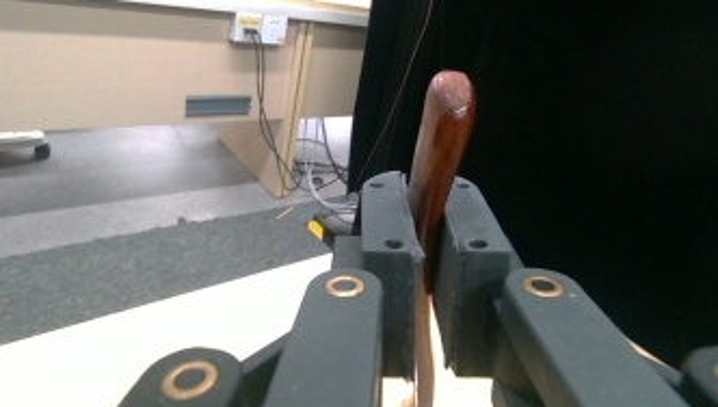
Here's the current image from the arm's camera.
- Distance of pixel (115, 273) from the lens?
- approx. 127.3 centimeters
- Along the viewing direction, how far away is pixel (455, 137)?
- approx. 8.1 centimeters
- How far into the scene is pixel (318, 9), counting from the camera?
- approx. 148.8 centimeters
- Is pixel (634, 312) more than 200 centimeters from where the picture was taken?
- no
